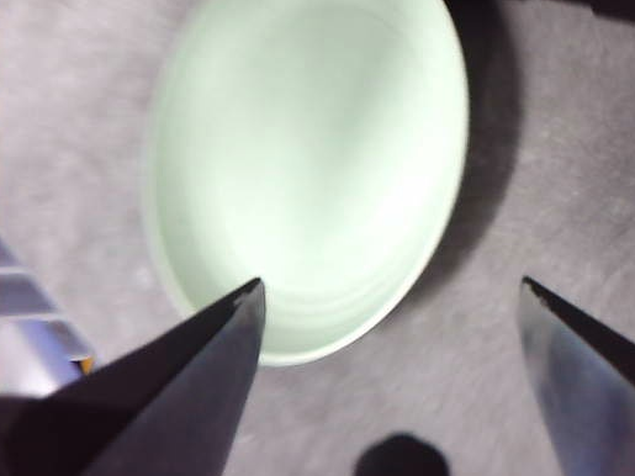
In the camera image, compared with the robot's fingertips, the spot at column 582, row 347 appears lower.
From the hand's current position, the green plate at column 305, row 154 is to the left.
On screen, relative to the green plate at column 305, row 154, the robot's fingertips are lower.
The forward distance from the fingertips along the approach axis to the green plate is 0.156 meters.
